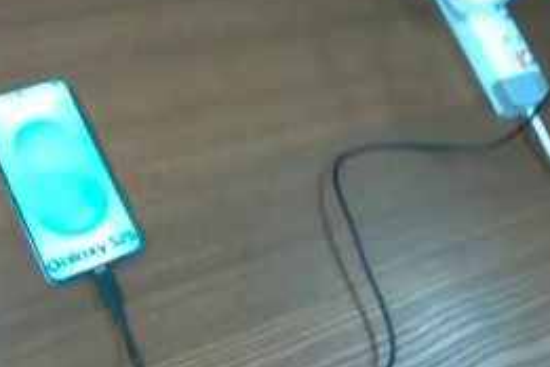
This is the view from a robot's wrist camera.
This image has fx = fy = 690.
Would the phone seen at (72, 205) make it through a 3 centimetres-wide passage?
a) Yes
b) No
b
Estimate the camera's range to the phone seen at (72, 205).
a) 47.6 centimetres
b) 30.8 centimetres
a
